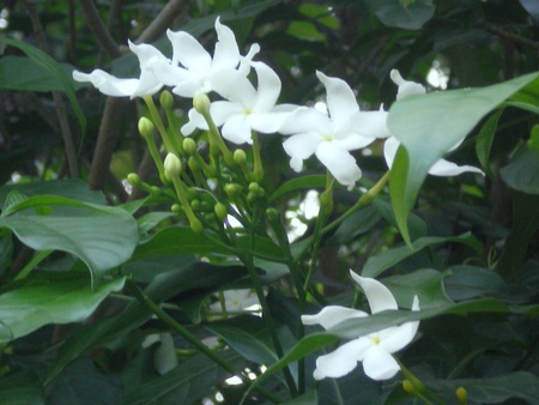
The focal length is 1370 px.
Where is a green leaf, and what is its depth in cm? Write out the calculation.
Pixel: (407, 252)
Endpoints: (363, 266), (472, 235)
Size in the image = sqrt((472 - 363)^2 + (266 - 235)^2) = 113 px
Real size ≈ 4.2 cm
Depth = focal length * real size / size in the image = 1370 * 4.2 / 113 = 50.9 cm
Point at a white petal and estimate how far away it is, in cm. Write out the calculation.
Pixel: (108, 83)
Endpoints: (73, 74), (135, 90)
Size in the image = sqrt((135 - 73)^2 + (90 - 74)^2) = 64 px
Real size ≈ 2.3 cm
Depth = focal length * real size / size in the image = 1370 * 2.3 / 64 = 49.2 cm
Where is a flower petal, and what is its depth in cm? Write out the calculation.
Pixel: (332, 316)
Endpoints: (302, 320), (365, 313)
Size in the image = sqrt((365 - 302)^2 + (320 - 313)^2) = 63 px
Real size ≈ 2.1 cm
Depth = focal length * real size / size in the image = 1370 * 2.1 / 63 = 45.7 cm
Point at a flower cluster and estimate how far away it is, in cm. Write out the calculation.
Pixel: (264, 104)
Endpoints: (73, 72), (476, 169)
Size in the image = sqrt((476 - 73)^2 + (169 - 72)^2) = 415 px
Real size ≈ 14.2 cm
Depth = focal length * real size / size in the image = 1370 * 14.2 / 415 = 46.9 cm
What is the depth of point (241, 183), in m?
0.489
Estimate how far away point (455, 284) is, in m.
0.550
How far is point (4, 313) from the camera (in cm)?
45.8
